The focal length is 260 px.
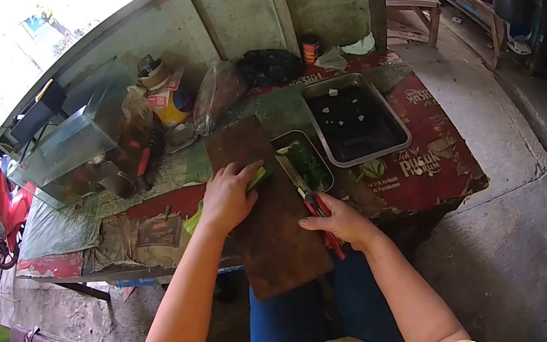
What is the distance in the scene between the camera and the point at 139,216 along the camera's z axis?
673 millimetres

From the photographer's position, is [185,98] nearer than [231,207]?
No

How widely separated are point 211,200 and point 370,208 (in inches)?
12.83

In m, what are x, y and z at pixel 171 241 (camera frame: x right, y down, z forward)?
(-0.262, 0.178, 0.602)

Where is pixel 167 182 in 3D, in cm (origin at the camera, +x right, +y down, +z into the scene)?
(-31.0, 3.1, 70.9)

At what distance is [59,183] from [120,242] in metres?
0.502

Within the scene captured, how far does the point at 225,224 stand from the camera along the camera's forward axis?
0.420 metres

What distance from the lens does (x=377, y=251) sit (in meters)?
0.384

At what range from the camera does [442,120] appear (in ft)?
1.888

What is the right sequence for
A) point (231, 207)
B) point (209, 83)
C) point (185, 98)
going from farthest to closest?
point (185, 98)
point (209, 83)
point (231, 207)

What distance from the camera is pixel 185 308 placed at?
12.89 inches

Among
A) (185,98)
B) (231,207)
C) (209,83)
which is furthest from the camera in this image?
(185,98)

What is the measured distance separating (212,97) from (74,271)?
743 millimetres

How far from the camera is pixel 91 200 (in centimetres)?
76.0

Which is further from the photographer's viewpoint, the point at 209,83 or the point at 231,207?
the point at 209,83

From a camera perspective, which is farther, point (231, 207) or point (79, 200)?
point (79, 200)

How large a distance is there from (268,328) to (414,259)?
2.516 ft

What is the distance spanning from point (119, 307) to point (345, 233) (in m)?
1.527

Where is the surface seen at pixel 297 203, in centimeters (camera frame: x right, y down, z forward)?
(4.5, 6.2, 49.1)

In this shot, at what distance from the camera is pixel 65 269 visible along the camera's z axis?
2.082 ft

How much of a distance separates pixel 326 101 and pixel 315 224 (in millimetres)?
412

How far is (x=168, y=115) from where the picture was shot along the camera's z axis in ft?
2.594

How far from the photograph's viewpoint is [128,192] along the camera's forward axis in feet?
2.318
